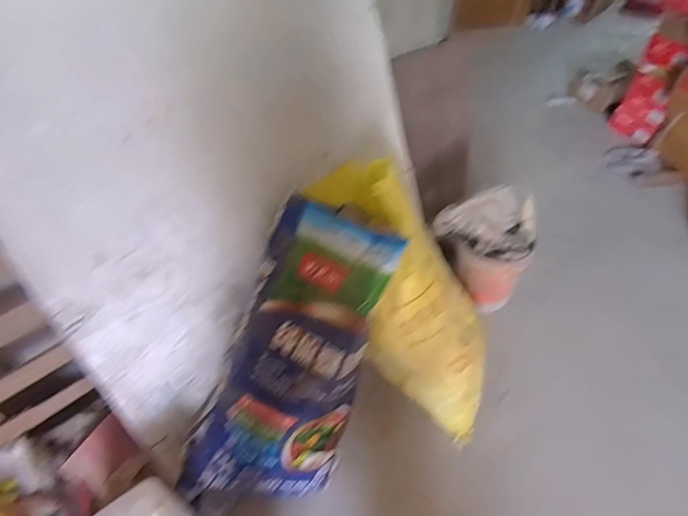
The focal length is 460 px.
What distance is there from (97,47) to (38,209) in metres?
0.425

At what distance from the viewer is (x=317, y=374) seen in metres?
1.155

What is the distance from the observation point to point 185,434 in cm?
140.3

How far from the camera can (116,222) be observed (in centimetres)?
119.2

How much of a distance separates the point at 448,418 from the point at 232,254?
35.88 inches

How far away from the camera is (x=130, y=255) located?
48.07 inches

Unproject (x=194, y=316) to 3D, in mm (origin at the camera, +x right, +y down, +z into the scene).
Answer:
(-432, 171, 1355)

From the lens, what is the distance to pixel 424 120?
6.981 ft

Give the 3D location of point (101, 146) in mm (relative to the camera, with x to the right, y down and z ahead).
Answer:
(-572, -262, 1134)

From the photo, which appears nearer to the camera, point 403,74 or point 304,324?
point 304,324

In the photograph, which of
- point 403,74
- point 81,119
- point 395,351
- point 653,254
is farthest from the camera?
point 653,254

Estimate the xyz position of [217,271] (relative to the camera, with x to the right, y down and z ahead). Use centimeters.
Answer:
(-36.9, 4.2, 137.2)

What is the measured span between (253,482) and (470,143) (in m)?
1.731

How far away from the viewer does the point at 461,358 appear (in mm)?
1415

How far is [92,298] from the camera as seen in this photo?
3.905 ft

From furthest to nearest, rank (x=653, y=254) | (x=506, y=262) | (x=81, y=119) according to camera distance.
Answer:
1. (x=653, y=254)
2. (x=506, y=262)
3. (x=81, y=119)

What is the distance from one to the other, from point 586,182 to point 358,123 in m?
1.621

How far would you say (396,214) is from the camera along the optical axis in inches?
47.54

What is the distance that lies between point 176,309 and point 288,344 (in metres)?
0.366

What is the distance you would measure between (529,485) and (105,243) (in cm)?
155.1

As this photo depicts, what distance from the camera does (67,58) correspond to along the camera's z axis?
3.577 ft

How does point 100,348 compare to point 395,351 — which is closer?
point 100,348

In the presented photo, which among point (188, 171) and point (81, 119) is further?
point (188, 171)
